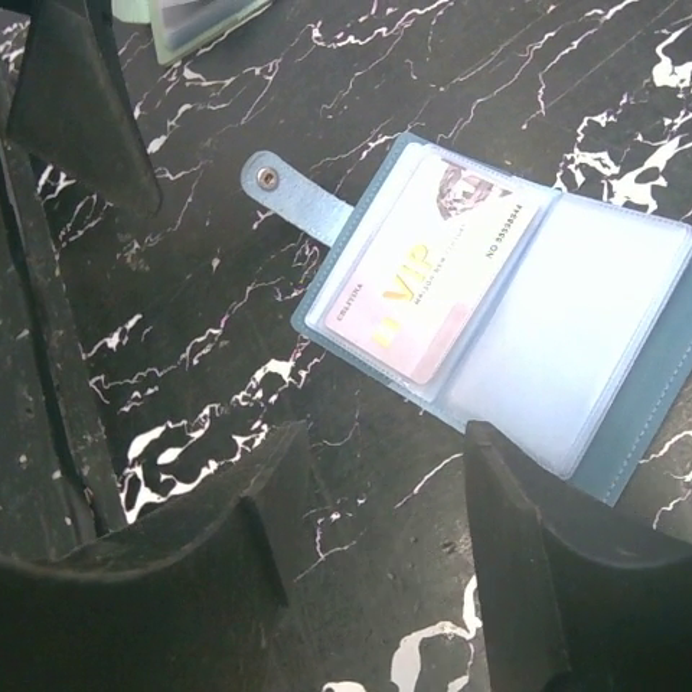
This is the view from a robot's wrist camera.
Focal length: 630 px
Hit the card holder at (x=633, y=359) from its right side, as seen in the image: would it move toward the picture's middle?
=> yes
Which border of the image, right or left, is farther from the card holder at (x=633, y=359)?
=> left
